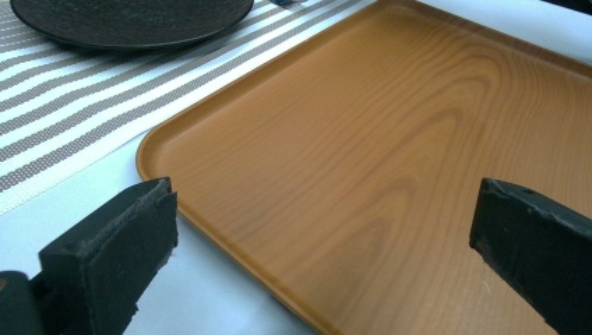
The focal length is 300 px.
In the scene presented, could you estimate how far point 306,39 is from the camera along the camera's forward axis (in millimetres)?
283

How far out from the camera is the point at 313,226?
6.67 inches

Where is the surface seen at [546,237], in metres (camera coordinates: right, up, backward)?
(0.055, -0.015, -0.066)

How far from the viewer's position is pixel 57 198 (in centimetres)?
16.6

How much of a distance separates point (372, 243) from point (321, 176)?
2.02 inches

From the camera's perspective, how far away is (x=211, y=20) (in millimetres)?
291

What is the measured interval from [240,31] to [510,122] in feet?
0.858

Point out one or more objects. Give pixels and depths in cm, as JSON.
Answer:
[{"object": "tray", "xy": [363, 140], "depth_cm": 21.8}]

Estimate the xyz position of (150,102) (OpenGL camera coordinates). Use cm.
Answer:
(-10.9, 4.8, -22.4)

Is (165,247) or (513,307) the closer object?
(165,247)

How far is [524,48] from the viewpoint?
0.332m

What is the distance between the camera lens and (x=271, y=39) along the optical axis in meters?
0.302

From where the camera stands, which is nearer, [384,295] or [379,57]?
[384,295]

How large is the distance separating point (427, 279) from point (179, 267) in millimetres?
126

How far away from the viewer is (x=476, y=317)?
0.482ft

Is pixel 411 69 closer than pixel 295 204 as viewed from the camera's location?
No

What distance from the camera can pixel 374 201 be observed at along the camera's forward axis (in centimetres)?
18.5

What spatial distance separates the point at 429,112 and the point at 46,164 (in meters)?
0.271
